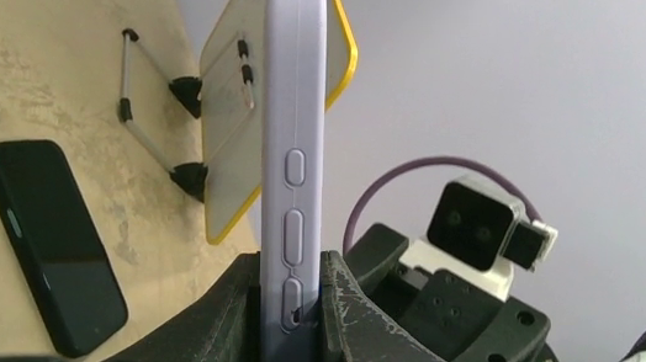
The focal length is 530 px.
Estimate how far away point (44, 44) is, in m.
0.453
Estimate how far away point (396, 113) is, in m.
0.801
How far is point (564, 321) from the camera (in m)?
0.739
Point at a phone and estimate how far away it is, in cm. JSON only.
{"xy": [30, 182], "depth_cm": 35.5}
